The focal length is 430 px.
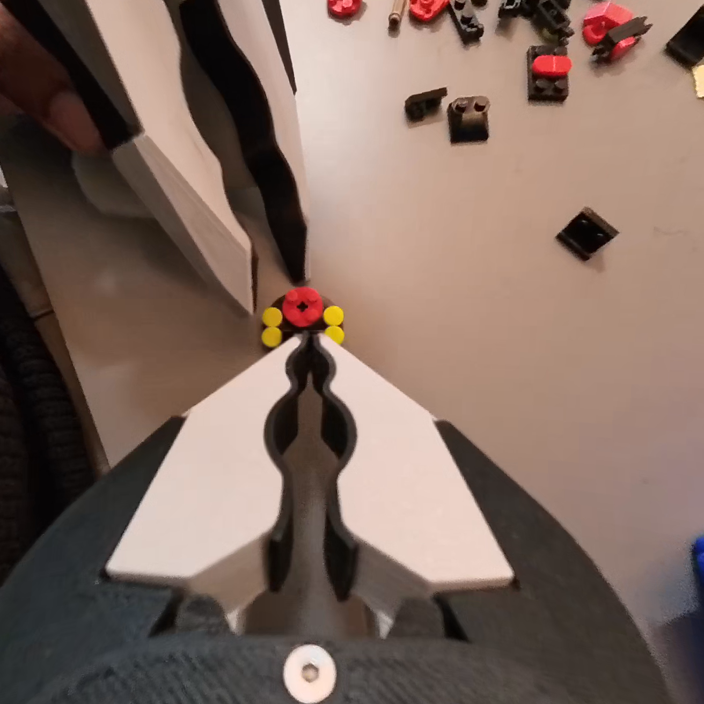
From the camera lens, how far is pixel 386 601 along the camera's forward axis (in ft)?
0.230

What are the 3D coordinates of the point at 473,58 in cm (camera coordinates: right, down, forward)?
(5.3, -13.0, 20.8)

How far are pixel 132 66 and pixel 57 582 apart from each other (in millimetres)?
117

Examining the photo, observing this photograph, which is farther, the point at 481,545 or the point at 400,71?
the point at 400,71

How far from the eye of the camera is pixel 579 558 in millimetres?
69

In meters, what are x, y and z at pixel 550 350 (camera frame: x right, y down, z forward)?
(0.078, 0.001, 0.180)

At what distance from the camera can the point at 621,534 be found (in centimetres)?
16.6

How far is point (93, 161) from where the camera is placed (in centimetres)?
14.0

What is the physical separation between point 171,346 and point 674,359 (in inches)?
7.87

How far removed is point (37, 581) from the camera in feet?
0.187

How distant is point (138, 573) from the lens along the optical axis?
0.060 m

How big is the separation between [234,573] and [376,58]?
22.0 centimetres

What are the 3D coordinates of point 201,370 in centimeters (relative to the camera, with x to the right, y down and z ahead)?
(-6.1, 0.8, 16.9)

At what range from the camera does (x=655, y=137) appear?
8.04 inches

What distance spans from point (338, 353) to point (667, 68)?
0.689ft

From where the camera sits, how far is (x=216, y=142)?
6.45 inches

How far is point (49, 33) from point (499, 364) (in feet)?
0.554

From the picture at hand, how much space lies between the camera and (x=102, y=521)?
67 millimetres

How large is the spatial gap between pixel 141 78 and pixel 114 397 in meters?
0.111
